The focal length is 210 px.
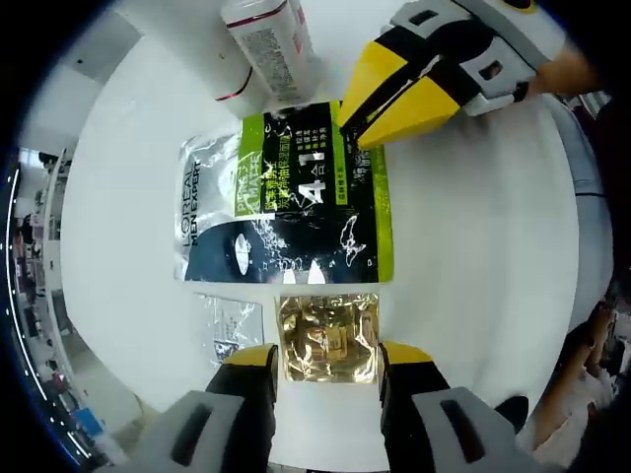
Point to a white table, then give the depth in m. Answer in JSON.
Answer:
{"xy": [474, 256], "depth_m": 0.110}

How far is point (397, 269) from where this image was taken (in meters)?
0.12

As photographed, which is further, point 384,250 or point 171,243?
point 171,243

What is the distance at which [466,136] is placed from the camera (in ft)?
0.36

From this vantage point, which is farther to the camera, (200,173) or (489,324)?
(200,173)

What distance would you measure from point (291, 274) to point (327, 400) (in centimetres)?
9.7

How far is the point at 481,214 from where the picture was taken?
109 millimetres

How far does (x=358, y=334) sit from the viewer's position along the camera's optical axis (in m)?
0.12

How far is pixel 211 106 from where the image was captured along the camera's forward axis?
0.434 ft

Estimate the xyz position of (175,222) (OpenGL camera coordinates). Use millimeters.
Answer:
(-120, 21, -135)

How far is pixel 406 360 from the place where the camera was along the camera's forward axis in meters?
0.08

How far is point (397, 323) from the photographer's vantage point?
4.59 inches

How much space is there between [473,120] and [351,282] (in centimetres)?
15.6

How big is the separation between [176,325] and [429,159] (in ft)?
0.76

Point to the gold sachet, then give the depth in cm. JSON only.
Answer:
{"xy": [328, 338], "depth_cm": 12.1}

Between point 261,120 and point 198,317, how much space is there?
154 millimetres

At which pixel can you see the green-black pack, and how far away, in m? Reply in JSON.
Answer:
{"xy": [295, 202], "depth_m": 0.121}

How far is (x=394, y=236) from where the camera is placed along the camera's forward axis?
0.12 metres

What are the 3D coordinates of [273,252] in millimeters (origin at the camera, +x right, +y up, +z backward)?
(-31, -2, -124)
